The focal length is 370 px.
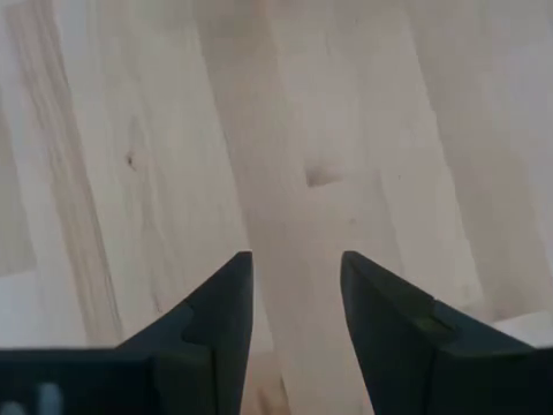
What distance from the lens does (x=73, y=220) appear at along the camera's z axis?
24.7 cm

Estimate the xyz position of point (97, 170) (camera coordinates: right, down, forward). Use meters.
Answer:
(-0.120, -0.025, 0.249)

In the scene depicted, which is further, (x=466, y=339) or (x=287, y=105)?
(x=287, y=105)

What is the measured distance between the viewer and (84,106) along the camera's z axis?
9.83 inches

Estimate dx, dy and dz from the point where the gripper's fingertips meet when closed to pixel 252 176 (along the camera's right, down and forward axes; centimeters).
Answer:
(-2.4, -3.9, 14.0)

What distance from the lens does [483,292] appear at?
249 mm

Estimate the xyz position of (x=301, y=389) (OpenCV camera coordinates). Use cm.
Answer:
(1.6, 11.8, 24.5)

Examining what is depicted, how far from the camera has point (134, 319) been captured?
246 millimetres

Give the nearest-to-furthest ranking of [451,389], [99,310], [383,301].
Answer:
[451,389]
[383,301]
[99,310]

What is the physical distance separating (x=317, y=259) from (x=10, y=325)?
0.683 feet

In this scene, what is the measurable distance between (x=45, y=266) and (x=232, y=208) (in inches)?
5.13

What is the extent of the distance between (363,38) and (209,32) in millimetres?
104

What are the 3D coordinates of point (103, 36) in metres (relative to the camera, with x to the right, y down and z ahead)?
(-0.118, -0.116, 0.252)

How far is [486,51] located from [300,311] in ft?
0.707

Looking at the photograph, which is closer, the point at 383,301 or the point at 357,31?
the point at 383,301

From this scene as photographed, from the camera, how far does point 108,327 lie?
24.5 cm

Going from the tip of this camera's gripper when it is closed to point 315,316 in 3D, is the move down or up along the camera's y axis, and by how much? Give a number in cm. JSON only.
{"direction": "down", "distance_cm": 5.3}

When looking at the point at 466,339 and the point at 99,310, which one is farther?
the point at 99,310

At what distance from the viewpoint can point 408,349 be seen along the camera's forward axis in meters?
0.071

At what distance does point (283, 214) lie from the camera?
0.249 m

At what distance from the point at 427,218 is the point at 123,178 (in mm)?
204

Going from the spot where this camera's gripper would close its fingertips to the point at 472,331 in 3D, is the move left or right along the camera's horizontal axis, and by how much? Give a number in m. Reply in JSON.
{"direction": "right", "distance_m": 0.024}

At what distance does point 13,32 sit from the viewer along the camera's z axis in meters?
0.251

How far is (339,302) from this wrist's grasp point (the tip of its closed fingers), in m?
0.149

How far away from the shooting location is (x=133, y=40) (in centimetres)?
25.2

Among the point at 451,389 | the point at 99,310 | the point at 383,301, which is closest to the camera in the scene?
the point at 451,389

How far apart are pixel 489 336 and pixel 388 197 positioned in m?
0.195
